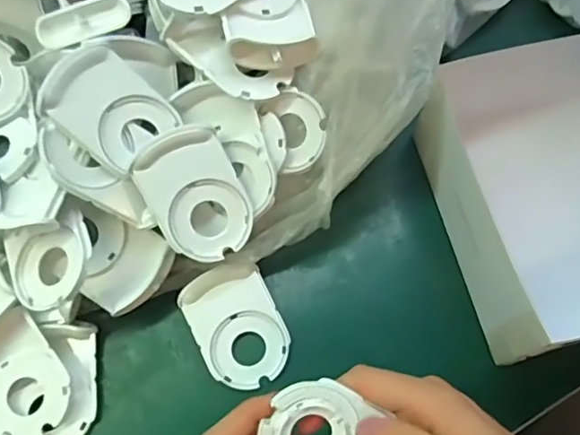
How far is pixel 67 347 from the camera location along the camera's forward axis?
1.365 ft

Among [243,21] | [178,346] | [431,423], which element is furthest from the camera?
[178,346]

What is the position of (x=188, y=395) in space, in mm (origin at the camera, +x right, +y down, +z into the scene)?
(-66, 120, 382)

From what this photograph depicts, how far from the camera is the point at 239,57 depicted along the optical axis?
347 millimetres

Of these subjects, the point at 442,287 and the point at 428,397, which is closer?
the point at 428,397

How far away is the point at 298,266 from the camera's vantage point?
41.9cm

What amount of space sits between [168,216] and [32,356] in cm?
12.6

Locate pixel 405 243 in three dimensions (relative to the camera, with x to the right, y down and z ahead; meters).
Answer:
(0.090, 0.020, 0.418)

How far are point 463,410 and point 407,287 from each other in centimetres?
14.8

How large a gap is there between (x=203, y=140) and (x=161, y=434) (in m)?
0.193

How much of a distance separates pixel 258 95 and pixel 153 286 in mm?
144

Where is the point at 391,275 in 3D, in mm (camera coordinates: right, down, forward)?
(77, 44, 412)

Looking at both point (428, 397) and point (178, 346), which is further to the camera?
point (178, 346)

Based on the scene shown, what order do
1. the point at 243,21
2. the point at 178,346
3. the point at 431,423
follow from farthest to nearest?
the point at 178,346 > the point at 243,21 > the point at 431,423

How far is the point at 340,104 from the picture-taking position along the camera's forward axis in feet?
1.154

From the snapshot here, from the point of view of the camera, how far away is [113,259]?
0.378 m

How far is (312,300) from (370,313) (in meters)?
0.044

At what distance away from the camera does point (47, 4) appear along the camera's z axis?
15.64 inches

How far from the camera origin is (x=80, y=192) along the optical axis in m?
0.349

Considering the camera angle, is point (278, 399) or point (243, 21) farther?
point (243, 21)

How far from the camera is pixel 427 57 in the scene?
34.7cm

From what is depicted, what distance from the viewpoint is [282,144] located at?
37.4 cm

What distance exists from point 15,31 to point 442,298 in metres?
0.344
